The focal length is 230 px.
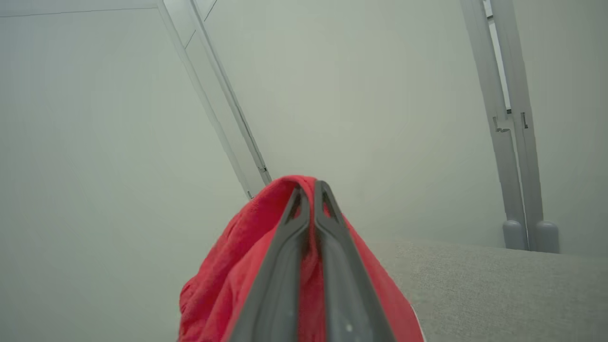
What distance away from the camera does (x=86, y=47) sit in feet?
2.071

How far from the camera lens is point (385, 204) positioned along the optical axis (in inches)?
31.48

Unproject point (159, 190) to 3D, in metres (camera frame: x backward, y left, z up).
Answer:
(-0.753, 0.467, -0.067)

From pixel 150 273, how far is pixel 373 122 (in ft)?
2.747

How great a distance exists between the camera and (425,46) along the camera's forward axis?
0.539 meters

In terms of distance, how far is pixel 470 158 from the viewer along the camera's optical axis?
570mm

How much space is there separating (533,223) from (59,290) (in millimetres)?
1193

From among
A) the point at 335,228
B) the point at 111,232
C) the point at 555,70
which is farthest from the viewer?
the point at 111,232

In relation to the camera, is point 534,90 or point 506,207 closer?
point 534,90

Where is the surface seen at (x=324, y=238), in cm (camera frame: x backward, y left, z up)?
(-7.5, -0.7, -2.2)

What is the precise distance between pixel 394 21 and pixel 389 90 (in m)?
0.165

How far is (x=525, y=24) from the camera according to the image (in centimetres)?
41.1

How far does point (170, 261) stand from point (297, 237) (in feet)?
2.821

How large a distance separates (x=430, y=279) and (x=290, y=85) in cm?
76.0

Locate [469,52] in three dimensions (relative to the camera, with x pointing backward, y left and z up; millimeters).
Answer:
(-489, -353, 251)

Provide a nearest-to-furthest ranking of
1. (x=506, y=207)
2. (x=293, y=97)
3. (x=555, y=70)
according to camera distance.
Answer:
(x=555, y=70), (x=506, y=207), (x=293, y=97)

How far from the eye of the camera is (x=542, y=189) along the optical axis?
1.613 ft

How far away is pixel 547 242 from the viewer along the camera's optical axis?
0.509m

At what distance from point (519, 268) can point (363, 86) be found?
0.548 m

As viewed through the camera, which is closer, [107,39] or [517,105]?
[517,105]

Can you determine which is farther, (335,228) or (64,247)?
(64,247)

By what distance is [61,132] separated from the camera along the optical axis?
583mm

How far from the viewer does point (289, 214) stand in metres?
0.087
